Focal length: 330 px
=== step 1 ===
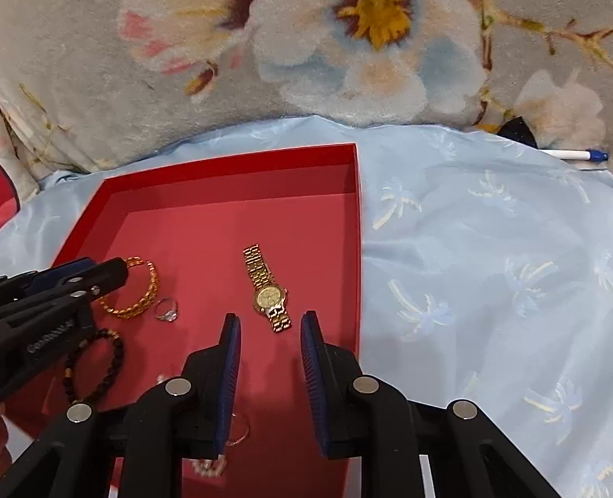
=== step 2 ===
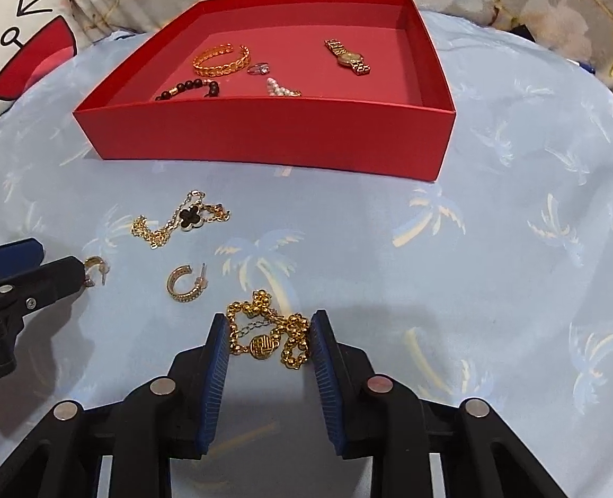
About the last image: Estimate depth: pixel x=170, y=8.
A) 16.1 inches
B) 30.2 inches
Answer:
A)
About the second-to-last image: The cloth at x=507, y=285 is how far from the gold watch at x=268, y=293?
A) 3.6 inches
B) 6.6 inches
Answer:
B)
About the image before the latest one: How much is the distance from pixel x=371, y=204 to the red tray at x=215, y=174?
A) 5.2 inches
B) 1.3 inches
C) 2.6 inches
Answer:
A)
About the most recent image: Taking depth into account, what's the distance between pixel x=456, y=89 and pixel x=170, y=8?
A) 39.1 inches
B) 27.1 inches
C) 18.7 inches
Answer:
C)
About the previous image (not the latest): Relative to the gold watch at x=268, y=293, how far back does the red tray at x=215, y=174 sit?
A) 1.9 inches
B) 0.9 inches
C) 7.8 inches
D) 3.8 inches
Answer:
A)
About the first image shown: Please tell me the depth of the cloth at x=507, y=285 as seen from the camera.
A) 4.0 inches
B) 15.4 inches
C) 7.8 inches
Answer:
C)
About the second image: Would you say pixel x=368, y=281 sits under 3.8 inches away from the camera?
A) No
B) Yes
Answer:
A)
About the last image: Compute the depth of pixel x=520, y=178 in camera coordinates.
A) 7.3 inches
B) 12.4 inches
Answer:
A)
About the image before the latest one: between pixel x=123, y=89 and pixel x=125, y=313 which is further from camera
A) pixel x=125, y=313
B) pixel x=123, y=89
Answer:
B)
